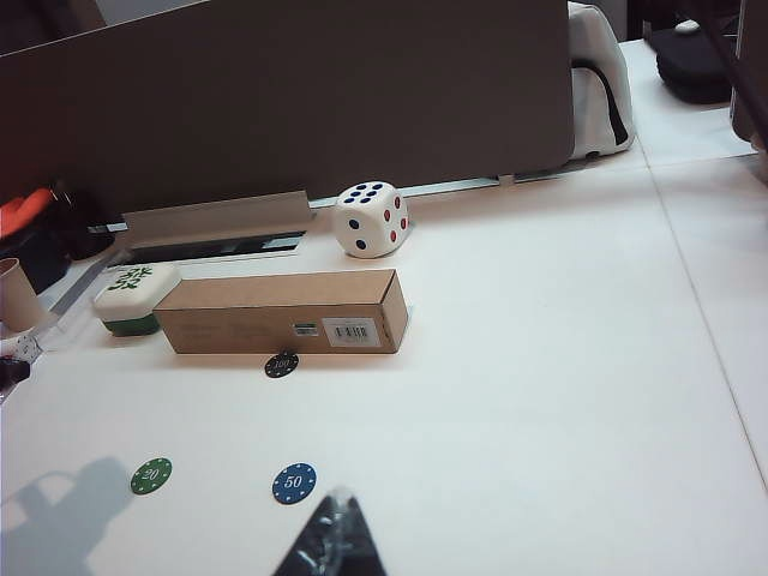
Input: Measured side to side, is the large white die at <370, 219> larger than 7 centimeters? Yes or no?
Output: Yes
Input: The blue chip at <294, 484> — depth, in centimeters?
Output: 47 centimeters
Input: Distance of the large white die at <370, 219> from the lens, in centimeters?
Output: 72 centimeters
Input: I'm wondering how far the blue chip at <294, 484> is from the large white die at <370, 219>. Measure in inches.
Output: 14 inches
